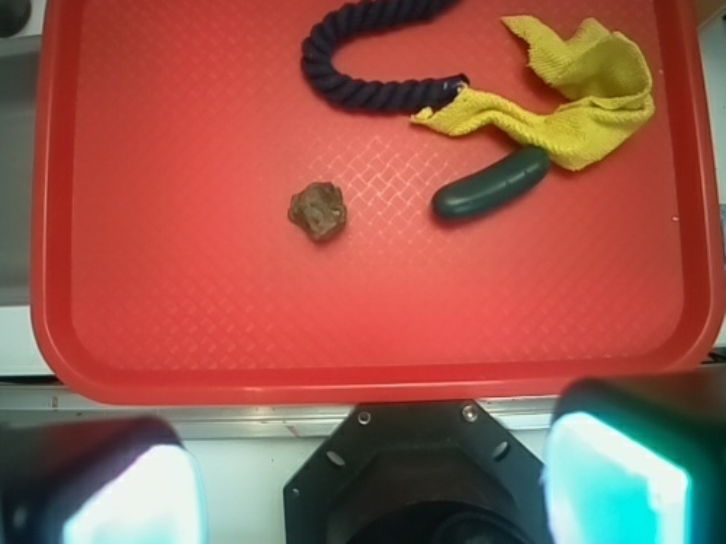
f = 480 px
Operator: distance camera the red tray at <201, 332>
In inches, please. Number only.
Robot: 11.4
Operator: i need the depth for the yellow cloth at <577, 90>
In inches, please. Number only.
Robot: 11.2
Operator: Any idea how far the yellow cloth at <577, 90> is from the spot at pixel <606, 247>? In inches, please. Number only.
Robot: 3.8
